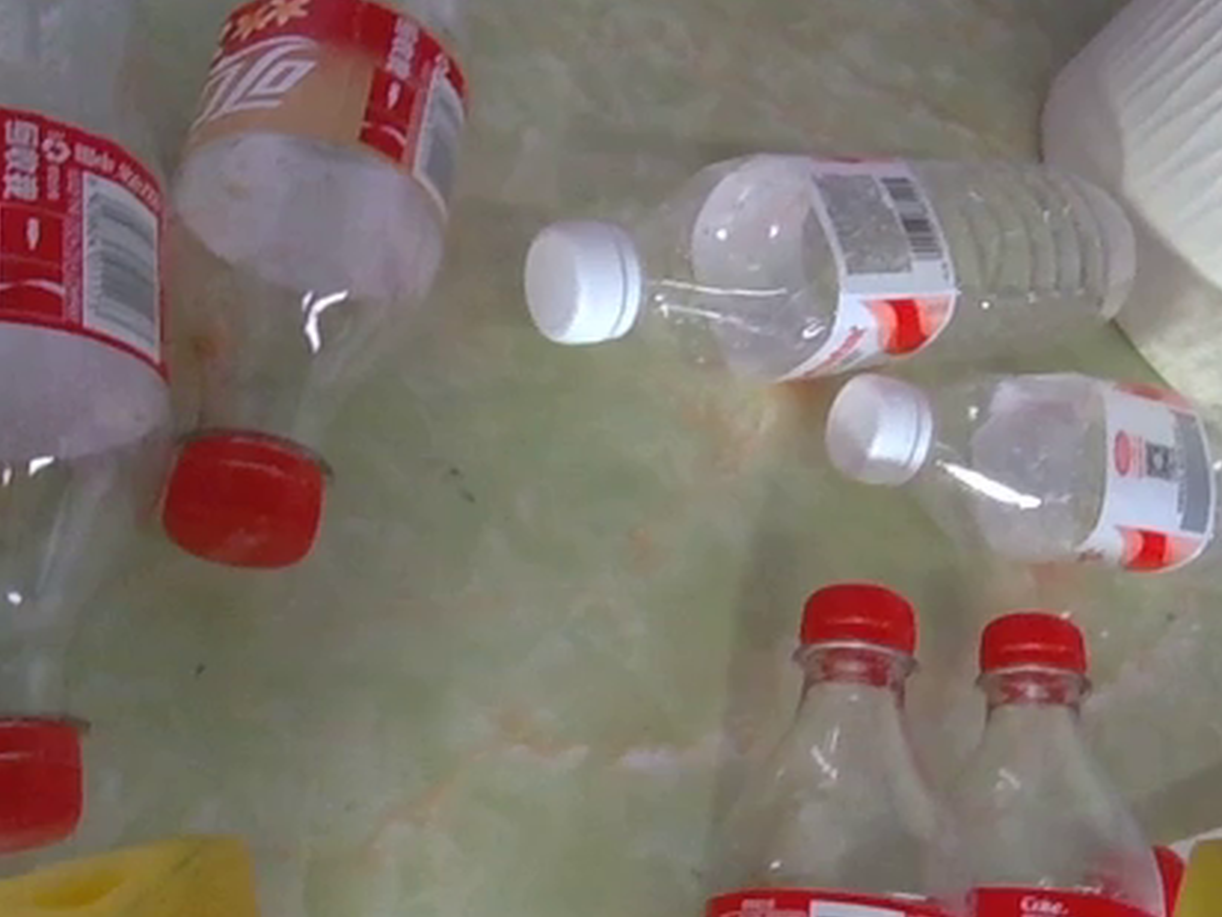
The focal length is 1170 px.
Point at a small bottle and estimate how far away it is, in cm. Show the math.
Pixel: (790, 268)
Edge pixels: (830, 161), (830, 372)
Size in the image = 372 - 161 = 211 px
Actual size ≈ 6.1 cm
Distance = focal length · actual size / size in the image = 1170 · 6.1 / 211 = 33.8 cm
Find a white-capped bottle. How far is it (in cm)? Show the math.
Pixel: (1039, 467)
Edge pixels: (1102, 561), (1125, 388)
Size in the image = √((1125 - 1102)² + (561 - 388)²) = 175 px
Actual size ≈ 5.5 cm
Distance = focal length · actual size / size in the image = 1170 · 5.5 / 175 = 36.8 cm
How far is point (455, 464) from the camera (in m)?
0.303
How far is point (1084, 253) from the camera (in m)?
0.399
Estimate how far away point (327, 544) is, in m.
0.276
